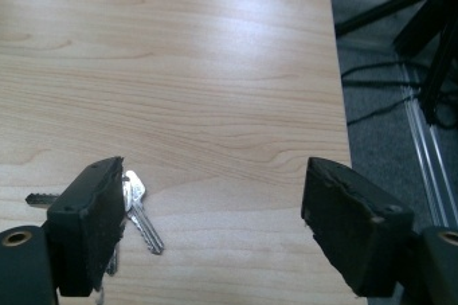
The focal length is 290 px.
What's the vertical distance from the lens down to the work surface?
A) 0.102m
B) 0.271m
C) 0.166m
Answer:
C
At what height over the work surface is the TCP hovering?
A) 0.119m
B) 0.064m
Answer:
B
